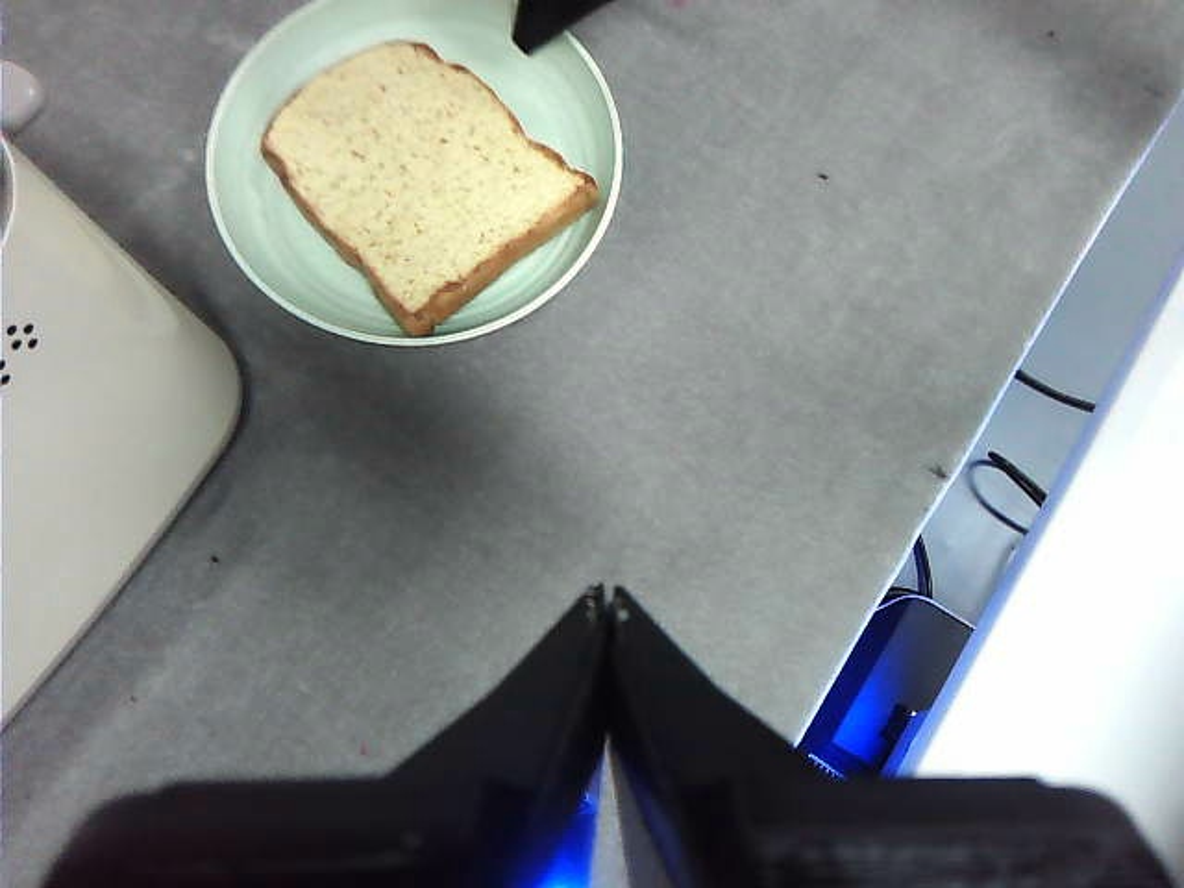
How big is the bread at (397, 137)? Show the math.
True span ≈ 13.7 cm
Edges: (335, 65), (508, 266)
Span in the image = √((508 − 335)² + (266 − 65)²) = 265 px
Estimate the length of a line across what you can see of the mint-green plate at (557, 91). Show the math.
True span ≈ 19.2 cm
Edges: (208, 172), (620, 172)
Span in the image = 620 − 208 = 412 px
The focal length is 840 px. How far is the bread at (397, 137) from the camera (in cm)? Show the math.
Depth = focal length × true span ÷ span in the image = 840 × 13.7 ÷ 265 = 43.4 cm
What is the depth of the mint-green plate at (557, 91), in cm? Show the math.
Depth = focal length × true span ÷ span in the image = 840 × 19.2 ÷ 412 = 39.1 cm
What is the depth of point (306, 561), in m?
0.381
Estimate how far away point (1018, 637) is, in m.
0.357
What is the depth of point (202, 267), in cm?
42.4
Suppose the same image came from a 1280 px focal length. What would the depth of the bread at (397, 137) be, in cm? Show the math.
Depth = focal length × true span ÷ span in the image = 1280 × 13.7 ÷ 265 = 66.2 cm
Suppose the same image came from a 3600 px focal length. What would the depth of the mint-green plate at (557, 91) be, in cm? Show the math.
Depth = focal length × true span ÷ span in the image = 3600 × 19.2 ÷ 412 = 167.8 cm
